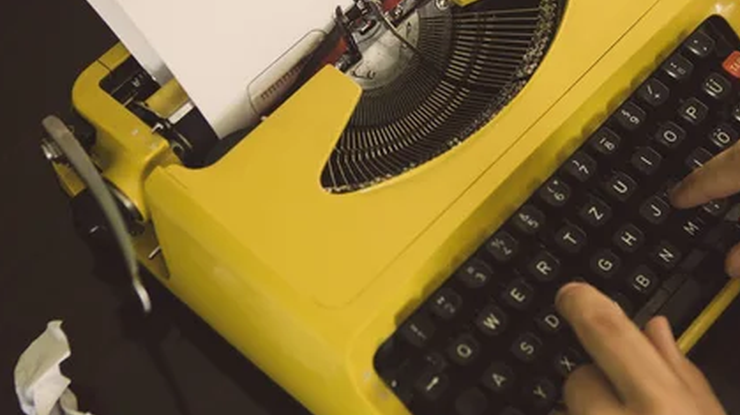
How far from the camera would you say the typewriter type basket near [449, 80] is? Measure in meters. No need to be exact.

0.86

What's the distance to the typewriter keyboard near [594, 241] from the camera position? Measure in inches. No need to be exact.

32

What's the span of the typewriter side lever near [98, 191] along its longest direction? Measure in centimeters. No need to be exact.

10

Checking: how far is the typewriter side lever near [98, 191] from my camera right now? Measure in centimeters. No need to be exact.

71

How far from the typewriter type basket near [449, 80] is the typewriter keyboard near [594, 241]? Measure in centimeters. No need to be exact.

13

